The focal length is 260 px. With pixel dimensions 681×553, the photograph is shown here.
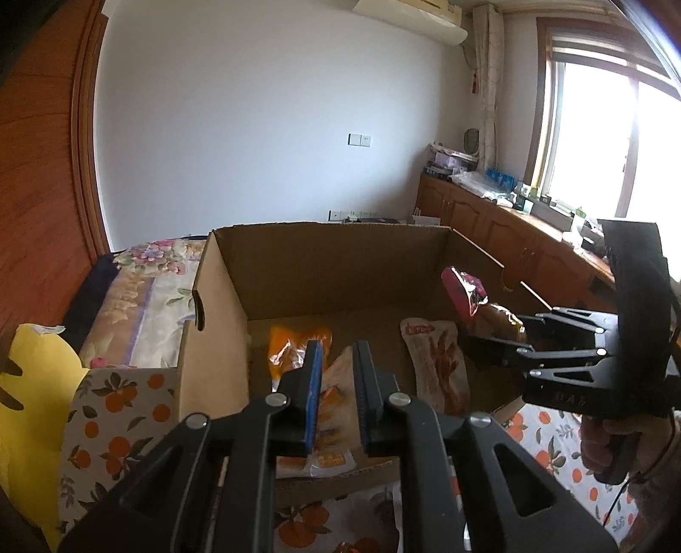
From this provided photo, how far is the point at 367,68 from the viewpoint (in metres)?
1.432

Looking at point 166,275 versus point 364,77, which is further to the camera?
point 364,77

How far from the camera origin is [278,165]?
5.450 feet

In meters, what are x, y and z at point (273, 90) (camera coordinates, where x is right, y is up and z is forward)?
(-0.435, 1.217, 1.360)

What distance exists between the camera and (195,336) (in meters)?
0.141

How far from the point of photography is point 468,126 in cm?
184.0

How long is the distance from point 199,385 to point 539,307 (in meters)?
0.296

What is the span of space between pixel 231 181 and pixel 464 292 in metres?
1.787

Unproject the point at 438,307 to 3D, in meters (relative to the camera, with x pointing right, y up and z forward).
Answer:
(0.143, -0.044, 0.361)

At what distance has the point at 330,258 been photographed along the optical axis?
11.98 inches

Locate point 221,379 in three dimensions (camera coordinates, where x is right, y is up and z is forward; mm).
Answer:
(-83, -72, 160)

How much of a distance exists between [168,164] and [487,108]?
232.5 centimetres

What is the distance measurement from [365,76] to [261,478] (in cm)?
205.7

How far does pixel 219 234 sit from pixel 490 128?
2089mm

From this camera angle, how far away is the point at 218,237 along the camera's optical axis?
0.248 m

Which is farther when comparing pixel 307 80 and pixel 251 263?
pixel 307 80

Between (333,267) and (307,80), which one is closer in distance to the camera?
(333,267)

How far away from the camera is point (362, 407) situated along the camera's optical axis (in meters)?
0.079

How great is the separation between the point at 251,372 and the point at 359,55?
2011 millimetres

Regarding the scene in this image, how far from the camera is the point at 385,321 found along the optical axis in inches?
13.72

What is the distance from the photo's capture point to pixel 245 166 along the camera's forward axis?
1.589 meters

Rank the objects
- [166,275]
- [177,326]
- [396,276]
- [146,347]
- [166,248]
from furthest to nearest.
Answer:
1. [166,248]
2. [166,275]
3. [177,326]
4. [146,347]
5. [396,276]

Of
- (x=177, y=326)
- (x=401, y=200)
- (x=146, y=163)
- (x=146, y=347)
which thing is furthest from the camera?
(x=401, y=200)
